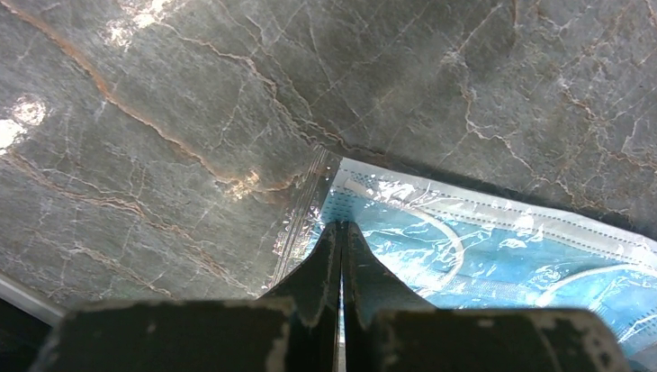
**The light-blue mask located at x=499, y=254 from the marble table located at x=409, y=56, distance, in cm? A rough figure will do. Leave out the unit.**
9

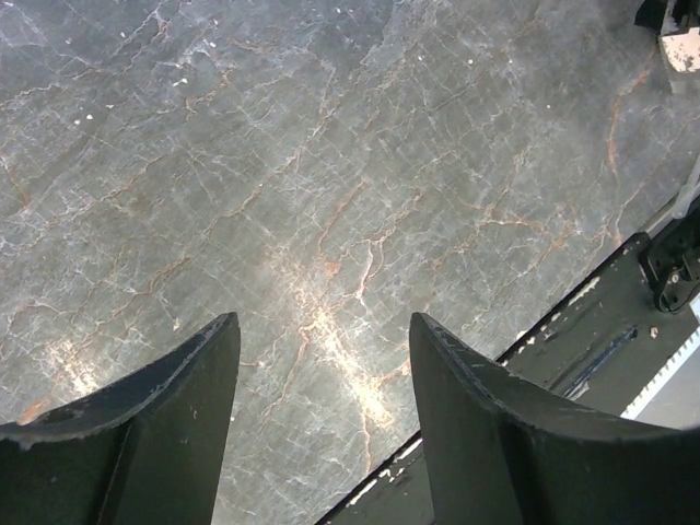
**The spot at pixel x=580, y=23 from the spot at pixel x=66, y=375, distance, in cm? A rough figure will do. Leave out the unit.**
50

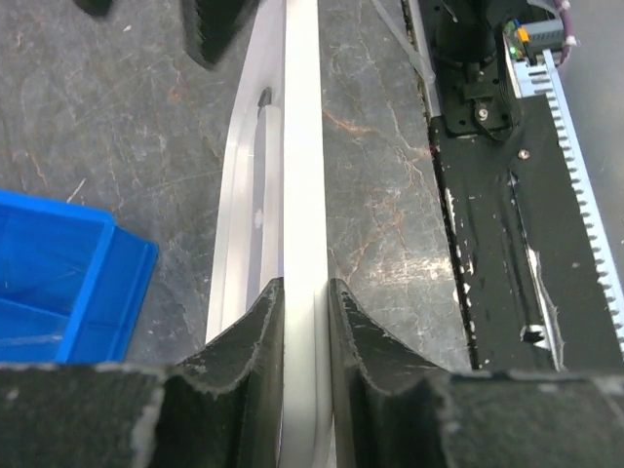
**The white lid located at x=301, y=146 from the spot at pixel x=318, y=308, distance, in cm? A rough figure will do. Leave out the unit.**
6

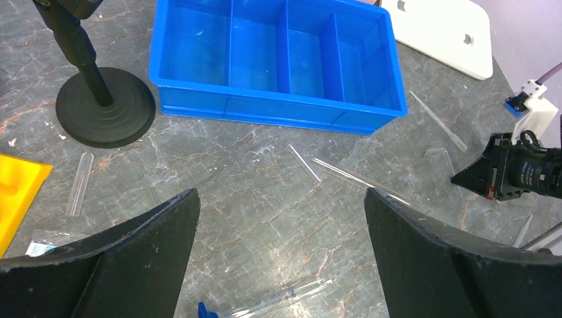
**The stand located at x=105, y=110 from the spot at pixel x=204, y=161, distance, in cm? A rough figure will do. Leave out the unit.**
13

